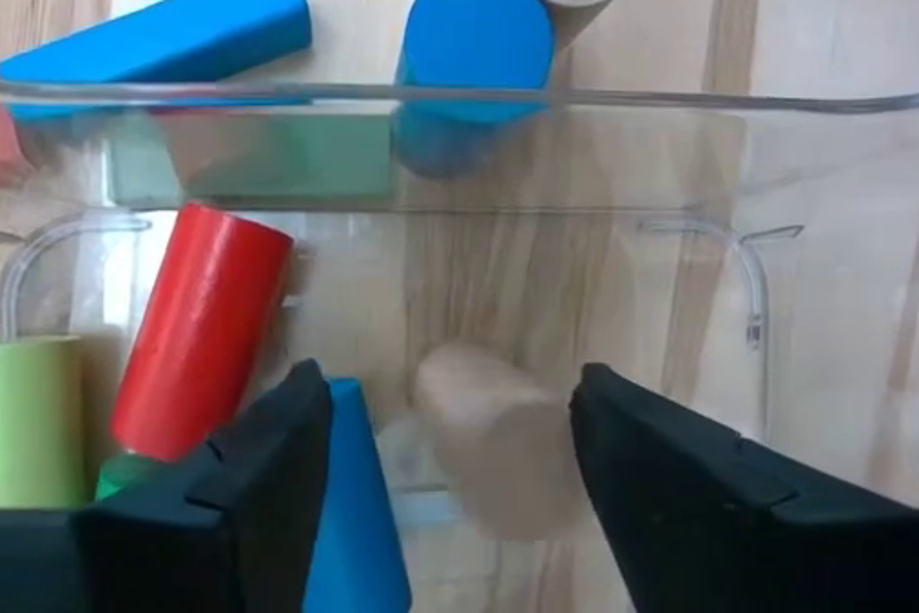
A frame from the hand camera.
Vertically, in the tool's frame, how far is it from the tool tip's line to the red cylinder at (227, 256)?
1.7 centimetres up
Determine whether the red cylinder at (227, 256) is positioned to the right of the gripper in the frame.
no
by how far is the tan cylinder at (501, 465) above or below the gripper axis in the wrist cam image
1.5 centimetres down
Quick one: lateral offset from the jaws to the green bar at (13, 407)?
9.6 centimetres to the left
